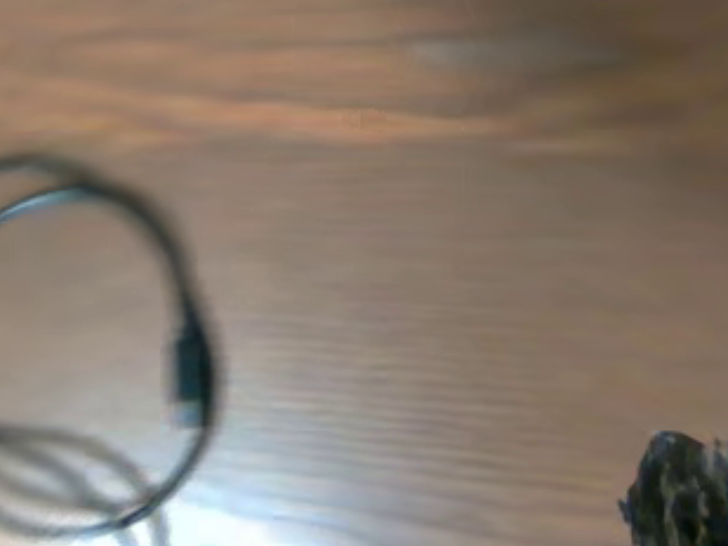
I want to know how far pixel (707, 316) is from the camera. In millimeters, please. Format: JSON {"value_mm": 337}
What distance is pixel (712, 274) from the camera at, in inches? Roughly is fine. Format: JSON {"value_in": 13}
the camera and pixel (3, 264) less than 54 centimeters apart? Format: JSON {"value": true}
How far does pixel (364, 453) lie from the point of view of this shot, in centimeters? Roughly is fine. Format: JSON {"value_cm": 34}
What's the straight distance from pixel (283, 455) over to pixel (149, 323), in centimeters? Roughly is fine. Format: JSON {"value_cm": 9}
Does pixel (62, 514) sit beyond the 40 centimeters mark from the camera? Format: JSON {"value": false}
